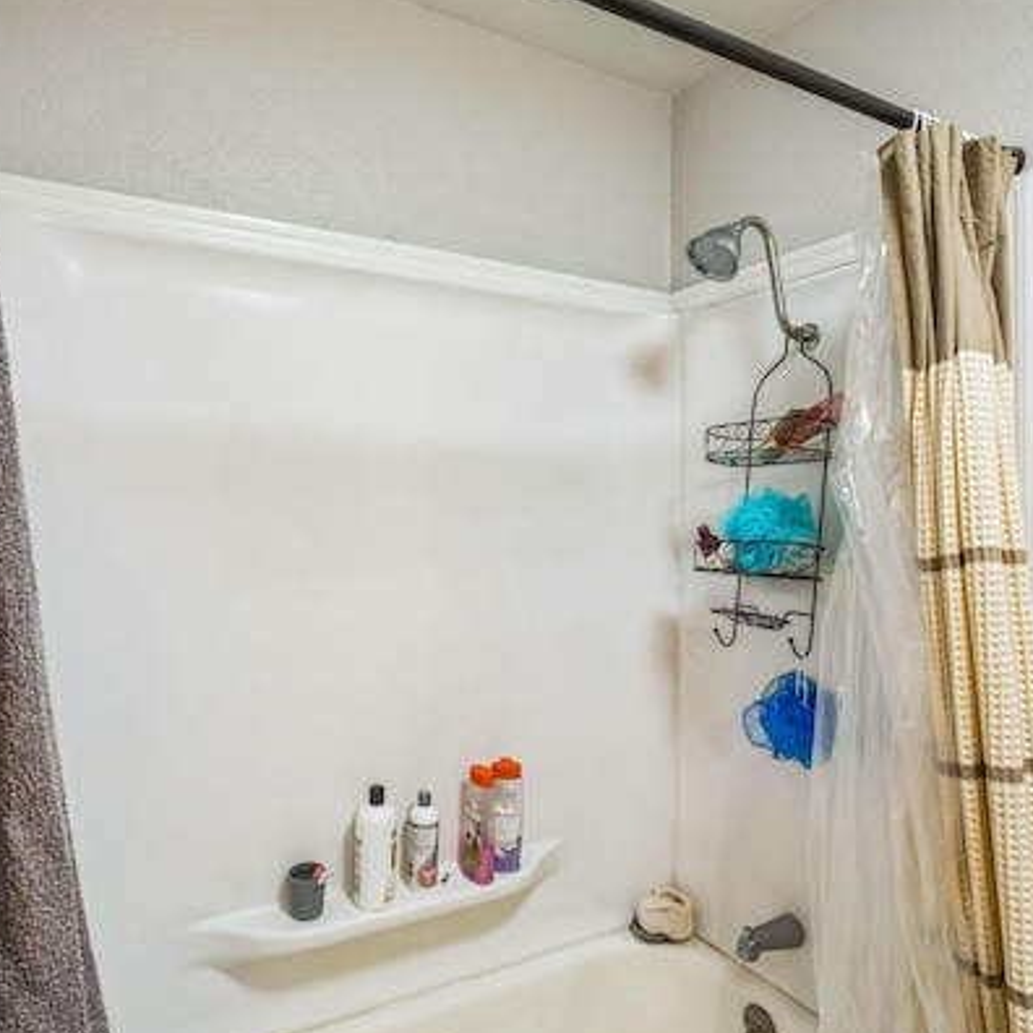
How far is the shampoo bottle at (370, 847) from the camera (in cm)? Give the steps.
Edge pixels: (375, 783), (372, 911)
Physical size ≈ 23.3 cm
Size in pixels = √((375 − 372)² + (911 − 783)²) = 128 px
Focal length ≈ 670 px
Depth = focal length × physical size / size in pixels = 670 × 23.3 / 128 = 122.0 cm
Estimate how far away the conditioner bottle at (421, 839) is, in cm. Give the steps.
Edge pixels: (421, 788), (421, 890)
Physical size ≈ 19.1 cm
Size in pixels = 890 − 788 = 102 px
Depth = focal length × physical size / size in pixels = 670 × 19.1 / 102 = 125.5 cm
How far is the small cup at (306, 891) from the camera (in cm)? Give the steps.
Edge pixels: (306, 860), (306, 922)
Physical size ≈ 10.8 cm
Size in pixels = 922 − 860 = 62 px
Depth = focal length × physical size / size in pixels = 670 × 10.8 / 62 = 116.7 cm
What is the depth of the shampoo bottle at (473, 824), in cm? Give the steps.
Edge pixels: (476, 763), (475, 884)
Physical size ≈ 24.0 cm
Size in pixels = √((476 − 475)² + (884 − 763)²) = 121 px
Depth = focal length × physical size / size in pixels = 670 × 24.0 / 121 = 132.9 cm
